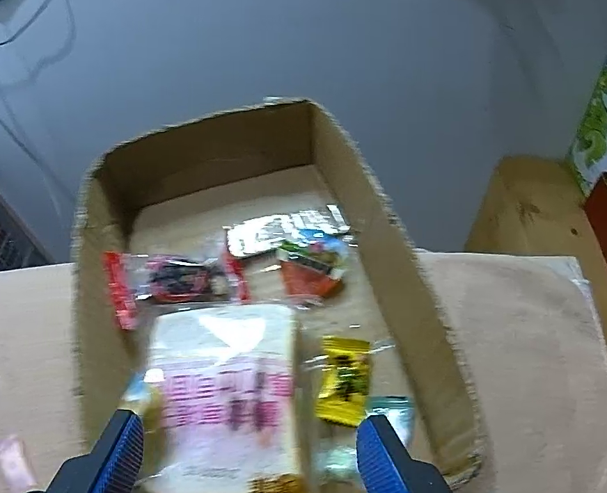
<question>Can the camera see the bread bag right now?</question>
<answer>yep</answer>
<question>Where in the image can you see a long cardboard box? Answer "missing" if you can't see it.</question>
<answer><410, 290></answer>
